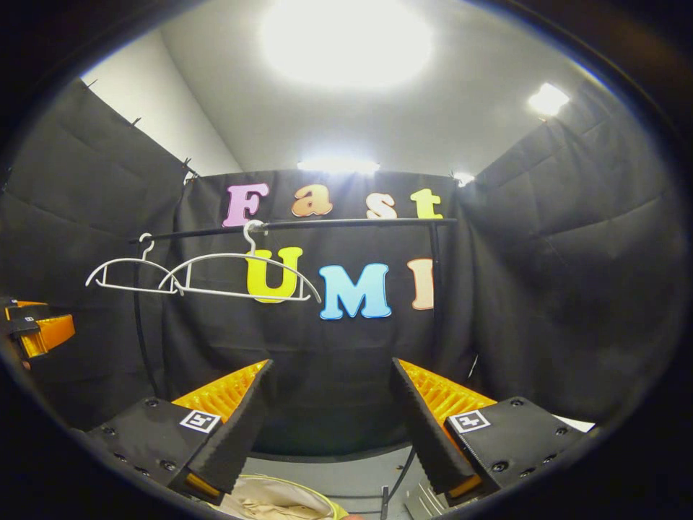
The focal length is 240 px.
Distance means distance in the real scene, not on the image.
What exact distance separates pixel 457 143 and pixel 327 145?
165.8 centimetres

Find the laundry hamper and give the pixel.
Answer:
[308, 495]

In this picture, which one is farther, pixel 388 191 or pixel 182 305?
pixel 388 191

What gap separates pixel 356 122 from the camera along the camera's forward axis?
2179 millimetres

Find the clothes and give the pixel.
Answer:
(276,500)

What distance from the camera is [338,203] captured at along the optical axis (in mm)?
1253

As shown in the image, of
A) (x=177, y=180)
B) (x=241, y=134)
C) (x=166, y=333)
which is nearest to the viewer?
(x=166, y=333)

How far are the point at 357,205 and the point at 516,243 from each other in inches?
33.85

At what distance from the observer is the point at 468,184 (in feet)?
3.848

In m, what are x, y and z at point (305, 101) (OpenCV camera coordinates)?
(-0.390, -1.863, 1.834)

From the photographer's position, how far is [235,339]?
98.8 centimetres

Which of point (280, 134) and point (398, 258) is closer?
point (398, 258)

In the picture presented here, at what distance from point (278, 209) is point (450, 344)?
4.148ft

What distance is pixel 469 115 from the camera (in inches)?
73.18

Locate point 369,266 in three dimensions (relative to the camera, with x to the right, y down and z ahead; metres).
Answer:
(0.120, 0.035, 1.169)

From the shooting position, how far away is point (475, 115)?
1825 millimetres

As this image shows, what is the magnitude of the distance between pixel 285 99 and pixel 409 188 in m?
1.760

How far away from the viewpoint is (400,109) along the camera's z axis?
194.6 centimetres

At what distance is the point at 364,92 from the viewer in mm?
1745
